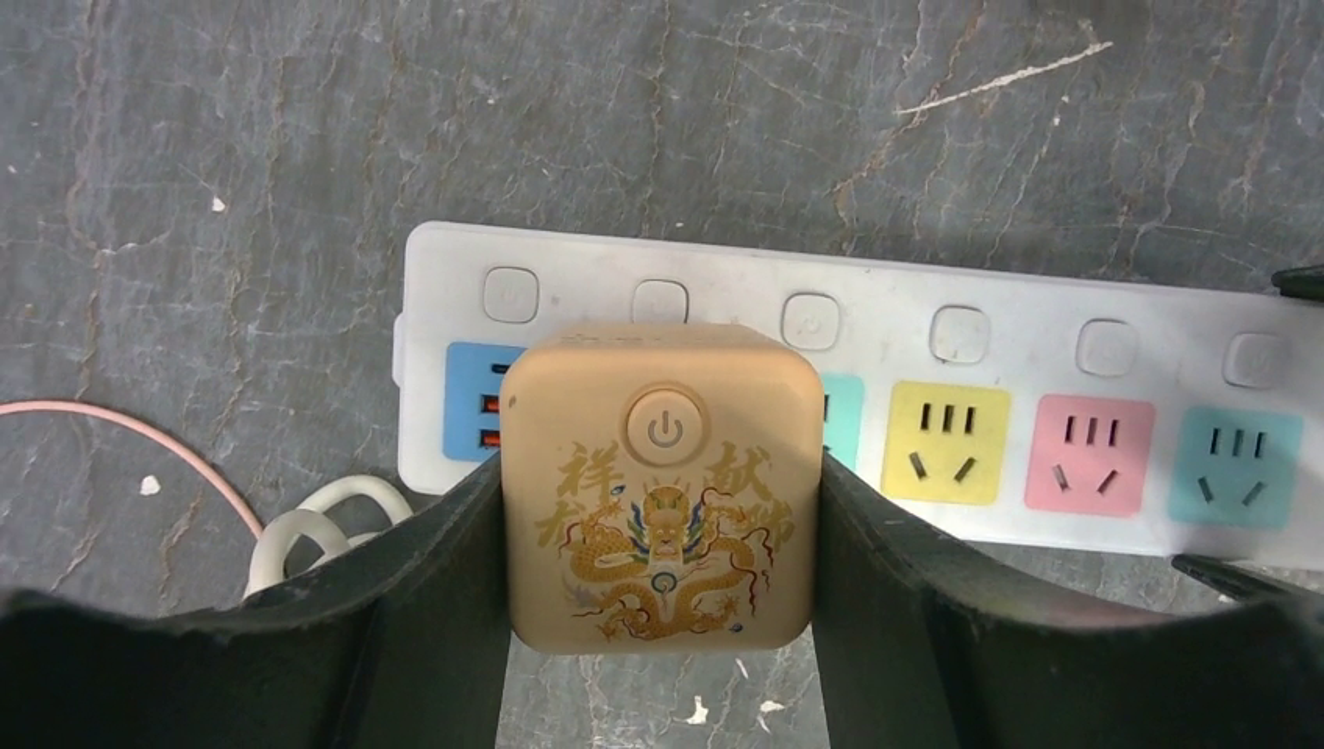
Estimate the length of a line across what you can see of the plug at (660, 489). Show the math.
Real size ~ 5.4 cm
Opposite edges: (503, 489), (817, 489)
Size in pixels = 817 - 503 = 314 px
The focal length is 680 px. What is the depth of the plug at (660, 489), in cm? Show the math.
Depth = focal length * real size / size in pixels = 680 * 5.4 / 314 = 11.7 cm
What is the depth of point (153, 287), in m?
0.219
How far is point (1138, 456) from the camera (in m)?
0.191
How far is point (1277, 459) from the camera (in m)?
0.191
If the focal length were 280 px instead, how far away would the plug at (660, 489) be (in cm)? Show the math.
Depth = focal length * real size / size in pixels = 280 * 5.4 / 314 = 4.8 cm
